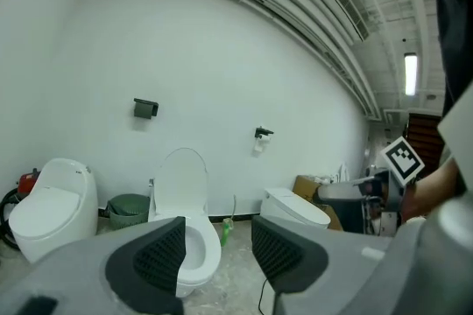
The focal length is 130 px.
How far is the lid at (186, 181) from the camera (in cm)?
83.5
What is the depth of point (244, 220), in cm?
150.6
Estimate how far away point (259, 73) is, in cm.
127.4
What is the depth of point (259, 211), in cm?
159.9
